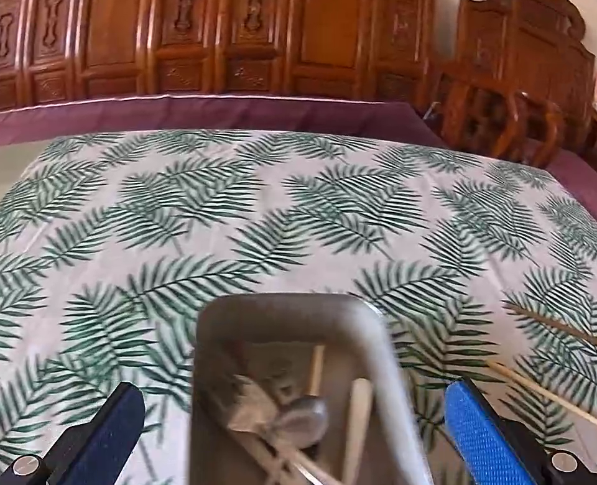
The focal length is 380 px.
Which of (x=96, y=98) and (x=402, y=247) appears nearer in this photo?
(x=402, y=247)

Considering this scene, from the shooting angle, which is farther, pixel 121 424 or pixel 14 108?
pixel 14 108

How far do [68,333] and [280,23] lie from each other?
44.47 inches

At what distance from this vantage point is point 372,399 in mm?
243

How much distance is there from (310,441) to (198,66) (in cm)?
118.2

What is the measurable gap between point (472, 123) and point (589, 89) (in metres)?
0.927

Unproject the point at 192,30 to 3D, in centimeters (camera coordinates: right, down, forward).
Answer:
(-33.2, -68.5, 105.4)

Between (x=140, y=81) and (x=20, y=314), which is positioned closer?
(x=20, y=314)

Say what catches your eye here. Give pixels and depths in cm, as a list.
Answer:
- utensil tray (206, 475): 19.0 cm

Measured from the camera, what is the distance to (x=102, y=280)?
315 mm

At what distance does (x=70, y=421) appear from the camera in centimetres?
20.6

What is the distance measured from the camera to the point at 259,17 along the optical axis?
1064mm

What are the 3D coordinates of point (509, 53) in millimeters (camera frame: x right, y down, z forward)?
(780, -725, 1150)

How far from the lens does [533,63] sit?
1162 mm

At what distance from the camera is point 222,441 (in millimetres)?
215

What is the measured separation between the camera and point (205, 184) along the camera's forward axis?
1.499 ft

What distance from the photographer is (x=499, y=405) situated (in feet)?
0.835

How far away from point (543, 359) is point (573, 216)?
15.47 inches
